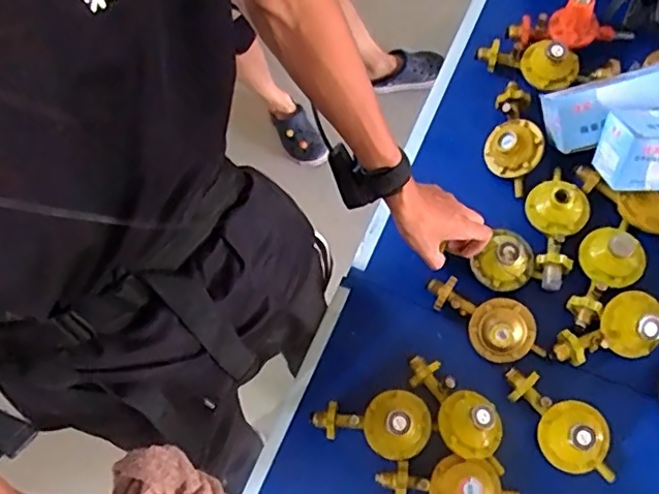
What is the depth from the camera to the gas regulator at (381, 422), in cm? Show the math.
Edges: (315, 412), (423, 449)
Real size across the line of sight ~ 14.2 cm
Size in the image = sqrt((423 - 315)**2 + (449 - 412)**2) = 114 px
Focal length ~ 590 px
Distance = focal length * real size / size in the image = 590 * 14.2 / 114 = 73.5 cm
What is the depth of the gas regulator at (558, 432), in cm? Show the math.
Edges: (509, 369), (612, 482)
Real size across the line of sight ~ 18.7 cm
Size in the image = sqrt((612 - 509)**2 + (482 - 369)**2) = 153 px
Distance = focal length * real size / size in the image = 590 * 18.7 / 153 = 72.1 cm
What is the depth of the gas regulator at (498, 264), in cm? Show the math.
Edges: (524, 239), (485, 286)
Real size across the line of sight ~ 8.1 cm
Size in the image = sqrt((524 - 485)**2 + (286 - 239)**2) = 61 px
Distance = focal length * real size / size in the image = 590 * 8.1 / 61 = 78.3 cm
